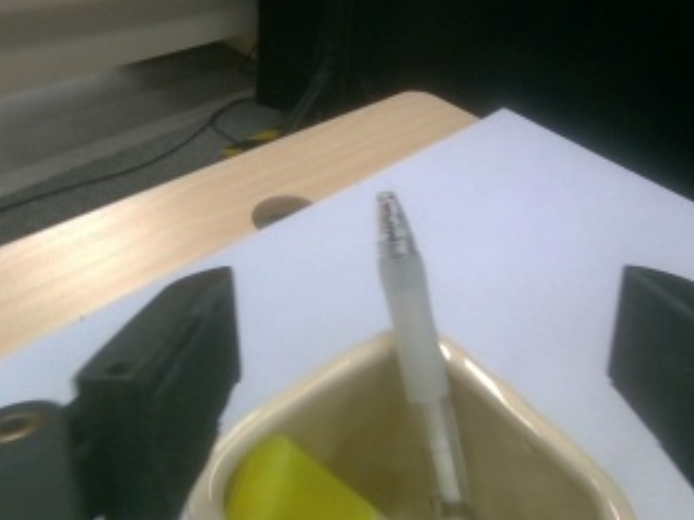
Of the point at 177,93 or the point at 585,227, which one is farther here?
the point at 177,93

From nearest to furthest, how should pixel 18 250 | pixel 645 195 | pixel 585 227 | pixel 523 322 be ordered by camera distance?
pixel 523 322
pixel 18 250
pixel 585 227
pixel 645 195

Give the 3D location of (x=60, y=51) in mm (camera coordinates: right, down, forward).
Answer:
(-660, -483, 1280)

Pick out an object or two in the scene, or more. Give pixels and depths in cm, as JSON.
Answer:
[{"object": "yellow block", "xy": [299, 516], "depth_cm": 11.7}, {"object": "slim pen", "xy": [416, 329], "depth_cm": 14.4}]

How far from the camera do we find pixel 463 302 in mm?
311

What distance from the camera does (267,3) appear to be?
1406 millimetres

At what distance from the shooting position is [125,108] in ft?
5.59

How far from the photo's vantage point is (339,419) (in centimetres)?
14.4

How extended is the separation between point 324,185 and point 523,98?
0.71 m

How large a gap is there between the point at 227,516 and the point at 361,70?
1380mm

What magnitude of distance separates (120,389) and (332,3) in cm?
136.5

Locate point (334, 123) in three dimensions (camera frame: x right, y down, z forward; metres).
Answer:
(-0.011, -0.123, 0.489)

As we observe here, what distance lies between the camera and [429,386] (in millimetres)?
143

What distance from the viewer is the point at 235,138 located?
64.69 inches

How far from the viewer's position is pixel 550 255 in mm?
351

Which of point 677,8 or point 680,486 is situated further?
point 677,8

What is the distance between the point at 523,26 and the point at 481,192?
70.2cm

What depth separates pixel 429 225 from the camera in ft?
1.18
